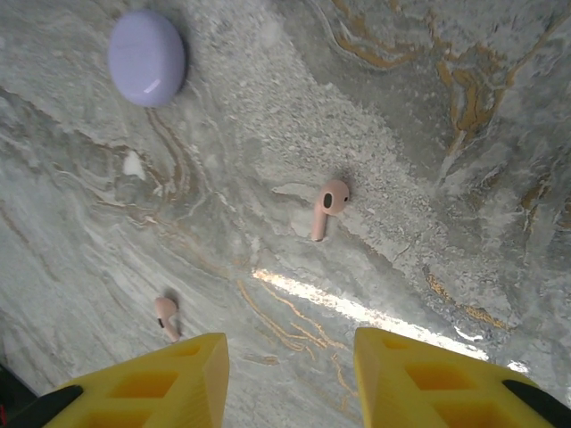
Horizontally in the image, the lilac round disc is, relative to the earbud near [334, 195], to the left.
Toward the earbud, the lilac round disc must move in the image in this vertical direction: down.
